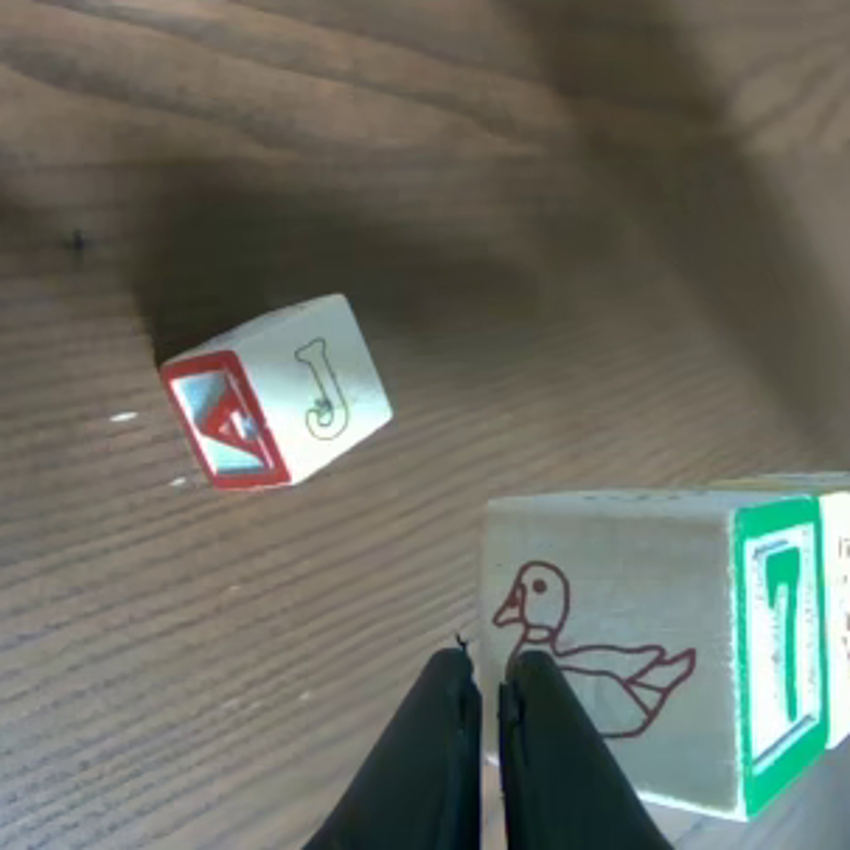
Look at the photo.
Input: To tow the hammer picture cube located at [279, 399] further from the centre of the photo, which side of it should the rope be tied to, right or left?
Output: Left.
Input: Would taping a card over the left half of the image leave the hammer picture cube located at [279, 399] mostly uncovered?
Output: No.
